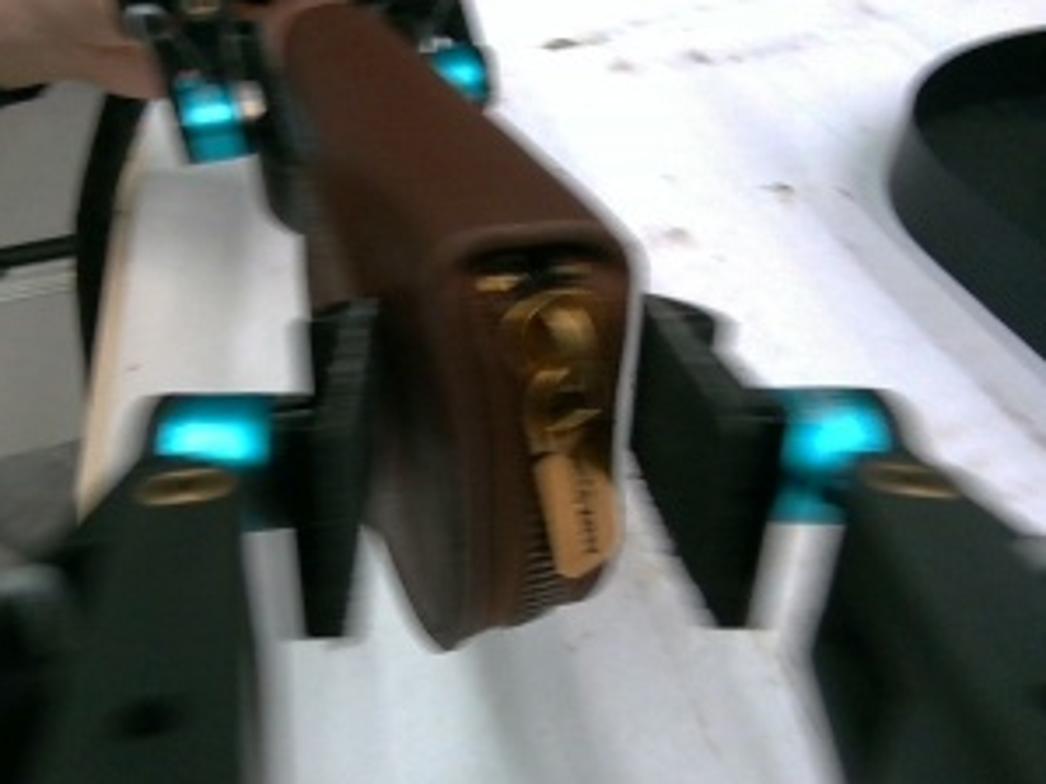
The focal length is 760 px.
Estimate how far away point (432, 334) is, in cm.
9.3
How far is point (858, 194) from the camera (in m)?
0.286
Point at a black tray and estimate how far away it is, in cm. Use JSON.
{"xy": [1040, 180], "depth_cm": 27.7}
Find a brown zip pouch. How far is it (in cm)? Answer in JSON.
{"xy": [453, 236], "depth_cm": 8.9}
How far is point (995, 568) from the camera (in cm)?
6.0
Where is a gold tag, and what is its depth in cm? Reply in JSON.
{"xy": [575, 491], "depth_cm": 9.7}
